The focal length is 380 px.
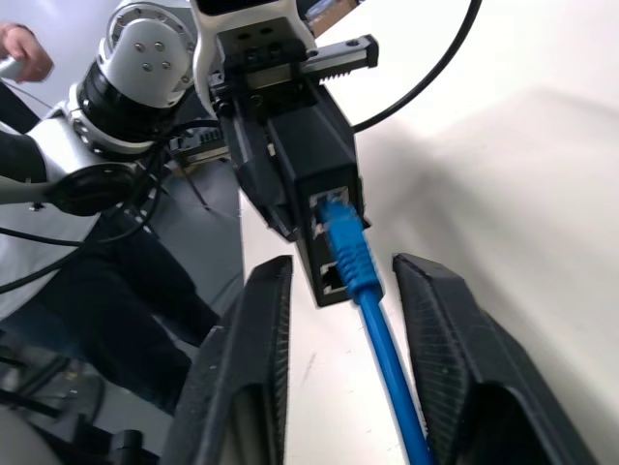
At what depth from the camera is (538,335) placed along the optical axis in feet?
0.522

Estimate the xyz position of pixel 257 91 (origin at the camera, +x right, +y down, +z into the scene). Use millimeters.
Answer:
(-20, -58, 157)

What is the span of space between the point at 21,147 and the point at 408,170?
264mm

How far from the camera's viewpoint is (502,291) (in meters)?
0.180

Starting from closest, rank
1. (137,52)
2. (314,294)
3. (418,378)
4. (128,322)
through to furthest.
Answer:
(418,378) < (314,294) < (137,52) < (128,322)

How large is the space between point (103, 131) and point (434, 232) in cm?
22.8

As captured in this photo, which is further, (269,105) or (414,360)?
(269,105)

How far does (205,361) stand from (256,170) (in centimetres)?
7.4

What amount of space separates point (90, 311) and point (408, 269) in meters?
0.771

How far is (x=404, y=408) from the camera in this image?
0.067m

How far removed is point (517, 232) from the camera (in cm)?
19.5

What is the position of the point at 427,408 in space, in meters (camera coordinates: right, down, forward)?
(0.024, 0.034, 0.073)

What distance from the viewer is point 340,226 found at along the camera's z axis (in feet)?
0.325

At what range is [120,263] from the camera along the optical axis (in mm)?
825

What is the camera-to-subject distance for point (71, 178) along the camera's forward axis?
26.4 cm

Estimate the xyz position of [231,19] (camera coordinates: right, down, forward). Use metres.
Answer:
(-0.029, -0.084, 0.150)

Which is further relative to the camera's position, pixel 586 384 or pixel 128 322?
pixel 128 322

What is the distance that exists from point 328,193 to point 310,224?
12 millimetres

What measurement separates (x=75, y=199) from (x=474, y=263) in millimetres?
268

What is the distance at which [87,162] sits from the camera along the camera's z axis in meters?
0.267

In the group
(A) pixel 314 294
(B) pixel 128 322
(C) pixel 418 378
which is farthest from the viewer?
(B) pixel 128 322

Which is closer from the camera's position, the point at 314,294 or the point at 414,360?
the point at 414,360

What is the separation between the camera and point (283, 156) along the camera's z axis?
4.34 inches
